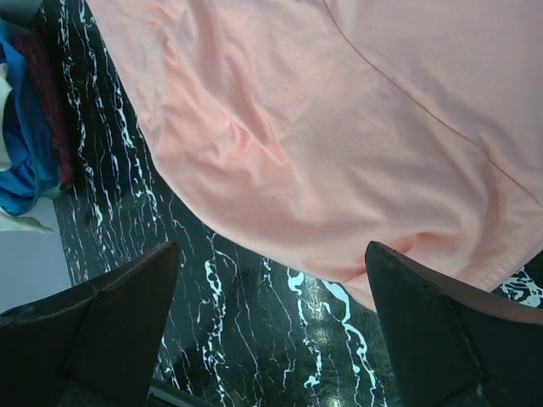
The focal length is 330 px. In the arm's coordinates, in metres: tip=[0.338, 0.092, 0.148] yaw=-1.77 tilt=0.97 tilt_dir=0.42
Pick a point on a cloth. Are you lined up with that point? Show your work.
Cloth: at (319, 127)
Where the gripper would land if lowered vertically: (364, 221)
Error right in the image ≈ -0.046 m
Error up in the image ≈ 0.065 m
Image right, in the arm's axes = (cos(yaw), sin(yaw)) = (cos(-1.77), sin(-1.77)) = (-0.198, -0.980)
Image up, in the arm's axes = (-sin(yaw), cos(yaw)) = (0.980, -0.198)
Move = error right · image right + error up · image up = -0.046 · (-0.198, -0.980) + 0.065 · (0.980, -0.198) = (0.073, 0.032) m
New position = tip + move = (0.338, 0.092) + (0.073, 0.032) = (0.411, 0.124) m
Distance to move = √(0.073² + 0.032²) = 0.080 m
Lined up (within 0.02 m)? 0.080 ≥ 0.02, so no
